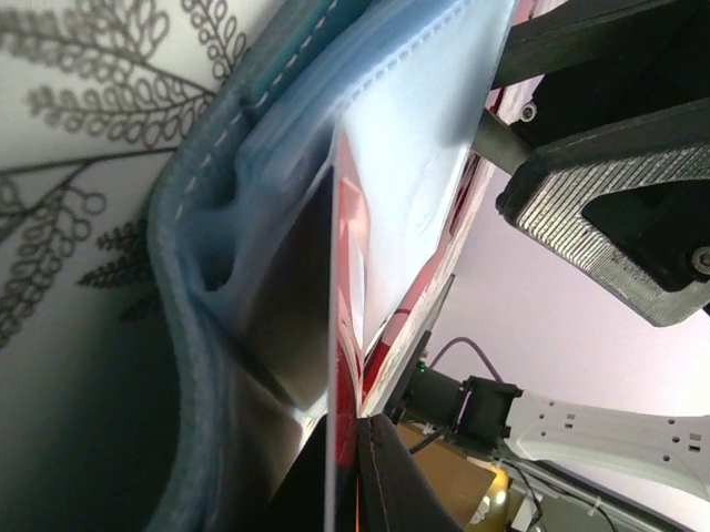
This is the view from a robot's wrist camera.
- depth to the surface at [448, 422]: 22.4 inches
- range the surface at [581, 451] to the surface at [448, 422]: 5.9 inches
- camera range to the surface at [83, 155]: 1.4 inches
- measured distance the surface at [83, 155] to the surface at [279, 492]: 1.9 inches
- point-to-point distance the surface at [688, 382]–the surface at [279, 366]: 35.3 inches
- the surface at [279, 366] distance from lens: 3.3 inches
- farther from lens, the surface at [581, 451] or the surface at [688, 382]: the surface at [688, 382]
